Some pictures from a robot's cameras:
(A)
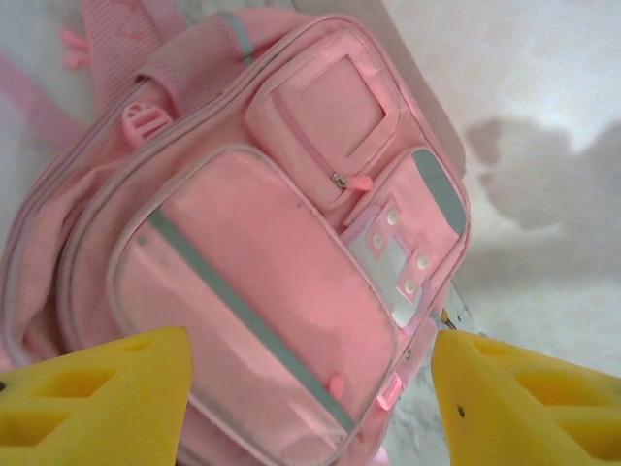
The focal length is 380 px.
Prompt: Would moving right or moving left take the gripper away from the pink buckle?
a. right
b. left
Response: a

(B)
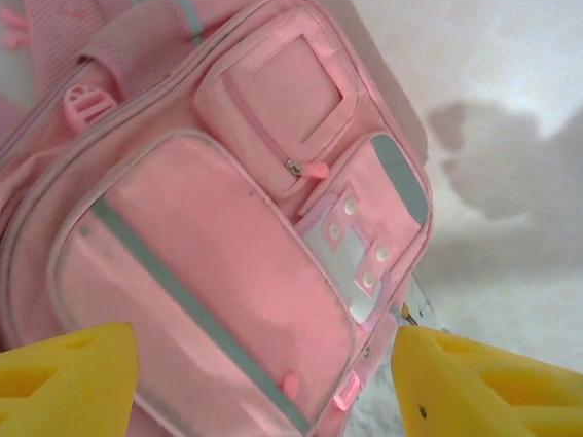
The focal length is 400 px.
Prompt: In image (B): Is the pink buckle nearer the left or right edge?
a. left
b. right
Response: a

